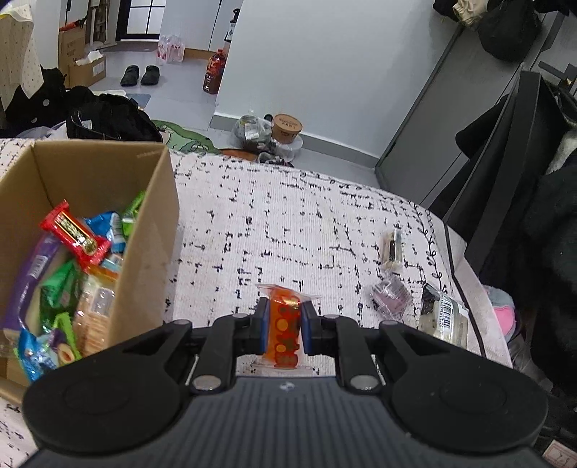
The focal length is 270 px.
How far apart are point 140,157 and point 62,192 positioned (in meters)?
0.105

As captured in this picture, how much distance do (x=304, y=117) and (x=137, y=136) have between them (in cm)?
75.9

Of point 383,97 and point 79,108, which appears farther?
point 383,97

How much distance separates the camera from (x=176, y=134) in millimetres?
1075

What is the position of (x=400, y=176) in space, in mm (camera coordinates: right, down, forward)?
(546, -308, 1182)

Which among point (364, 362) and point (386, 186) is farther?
point (386, 186)

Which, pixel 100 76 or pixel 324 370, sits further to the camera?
pixel 100 76

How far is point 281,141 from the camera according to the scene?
1.112 meters

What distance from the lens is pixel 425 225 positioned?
1.153 feet

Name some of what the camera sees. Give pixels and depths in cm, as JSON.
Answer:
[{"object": "small bar", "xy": [392, 250], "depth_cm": 29.2}, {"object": "purple packet", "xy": [391, 299], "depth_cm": 23.5}, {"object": "open cardboard box", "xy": [152, 230], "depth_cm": 15.5}, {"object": "patterned cloth", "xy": [274, 223], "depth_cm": 29.2}, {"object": "orange dotted snack packet", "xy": [287, 338], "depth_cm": 13.2}, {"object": "lidded tub", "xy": [287, 126], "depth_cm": 107.5}]

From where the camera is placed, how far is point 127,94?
118.5cm

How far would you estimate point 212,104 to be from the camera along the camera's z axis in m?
1.315

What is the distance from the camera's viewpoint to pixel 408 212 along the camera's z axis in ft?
1.189

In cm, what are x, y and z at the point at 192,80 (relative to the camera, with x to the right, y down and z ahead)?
(-61.9, -106.1, 146.4)

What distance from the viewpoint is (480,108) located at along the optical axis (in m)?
0.693

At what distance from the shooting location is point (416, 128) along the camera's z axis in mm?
1080

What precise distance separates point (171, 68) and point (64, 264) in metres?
1.982

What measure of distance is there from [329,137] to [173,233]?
1220 mm
